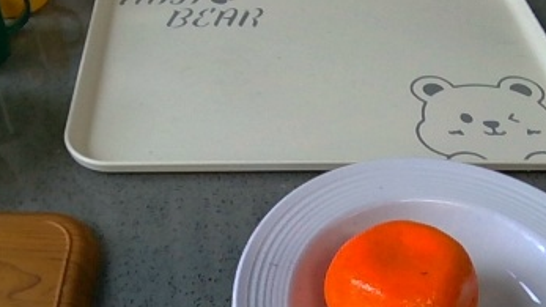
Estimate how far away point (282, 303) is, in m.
0.32
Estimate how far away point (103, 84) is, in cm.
48.6
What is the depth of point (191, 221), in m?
0.40
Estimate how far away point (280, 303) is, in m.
0.32
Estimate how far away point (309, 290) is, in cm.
33.0
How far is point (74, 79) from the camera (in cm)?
48.2
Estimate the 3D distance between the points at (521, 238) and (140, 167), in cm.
25.1
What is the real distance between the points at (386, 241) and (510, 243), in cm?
10.2
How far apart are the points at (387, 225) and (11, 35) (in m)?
0.38
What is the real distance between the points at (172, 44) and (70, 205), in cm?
19.7
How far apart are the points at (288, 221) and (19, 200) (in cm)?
18.5
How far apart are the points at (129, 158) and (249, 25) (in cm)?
18.9
